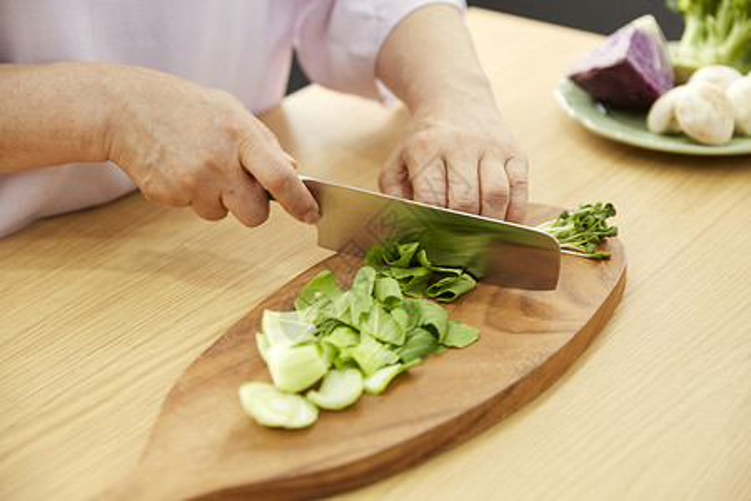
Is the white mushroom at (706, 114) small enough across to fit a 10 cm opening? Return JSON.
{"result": true}
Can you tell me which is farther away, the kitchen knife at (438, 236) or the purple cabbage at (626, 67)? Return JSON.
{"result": "purple cabbage"}
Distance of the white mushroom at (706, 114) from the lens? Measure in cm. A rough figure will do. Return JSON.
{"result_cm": 99}
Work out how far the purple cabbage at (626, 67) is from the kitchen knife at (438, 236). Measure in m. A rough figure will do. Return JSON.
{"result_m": 0.27}
